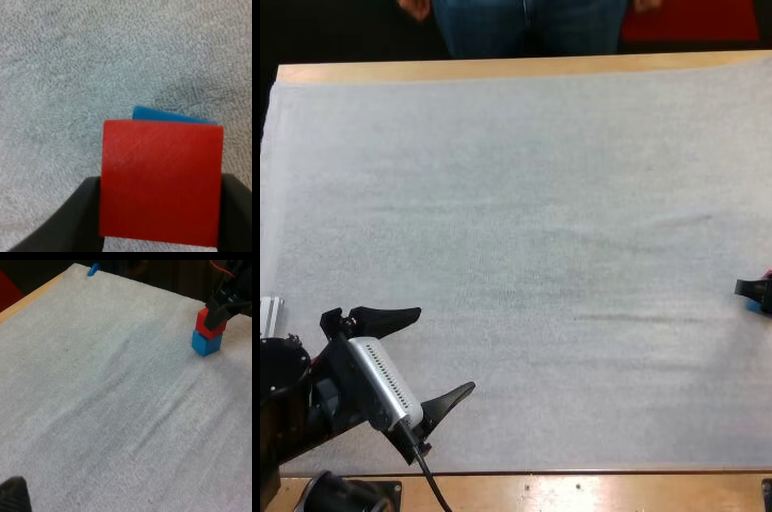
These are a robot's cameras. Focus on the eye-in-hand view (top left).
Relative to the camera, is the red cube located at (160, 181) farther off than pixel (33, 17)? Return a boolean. False
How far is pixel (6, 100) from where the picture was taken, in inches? 8.1 in
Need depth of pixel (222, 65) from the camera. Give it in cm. 18.2 cm
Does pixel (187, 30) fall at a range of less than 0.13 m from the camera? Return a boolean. False
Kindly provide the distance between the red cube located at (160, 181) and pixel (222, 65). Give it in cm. 9.9 cm
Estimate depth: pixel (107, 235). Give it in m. 0.114 m
